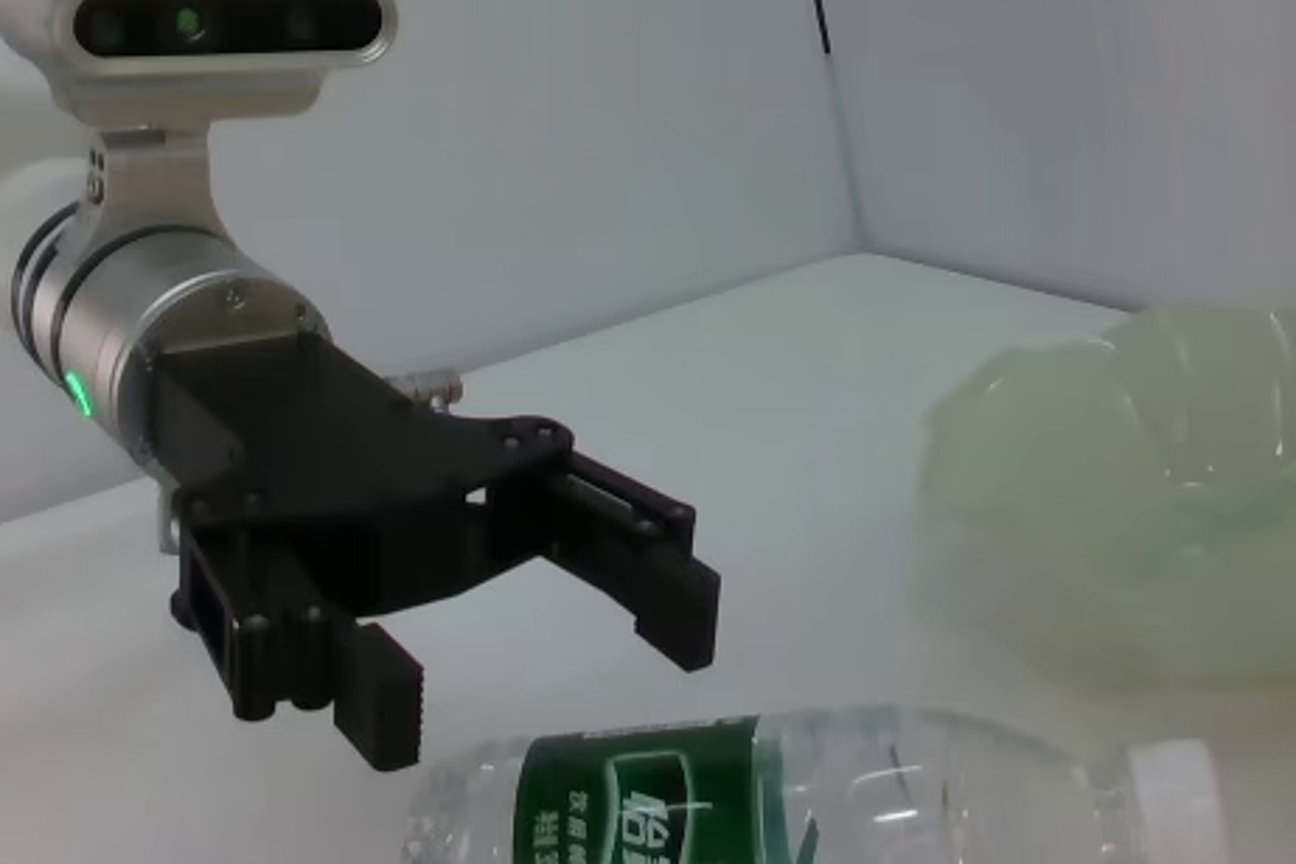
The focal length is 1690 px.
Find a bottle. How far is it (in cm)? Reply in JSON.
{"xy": [823, 800], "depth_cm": 36.6}
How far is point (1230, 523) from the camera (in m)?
0.554
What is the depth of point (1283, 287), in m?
0.711
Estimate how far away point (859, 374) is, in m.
0.803
